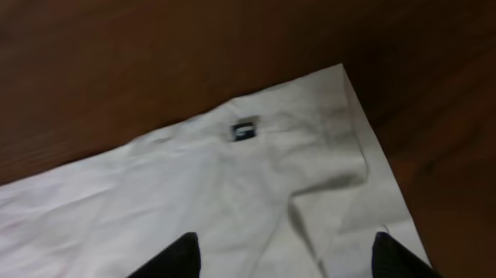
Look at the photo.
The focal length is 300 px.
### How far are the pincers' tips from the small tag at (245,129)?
13.8 centimetres

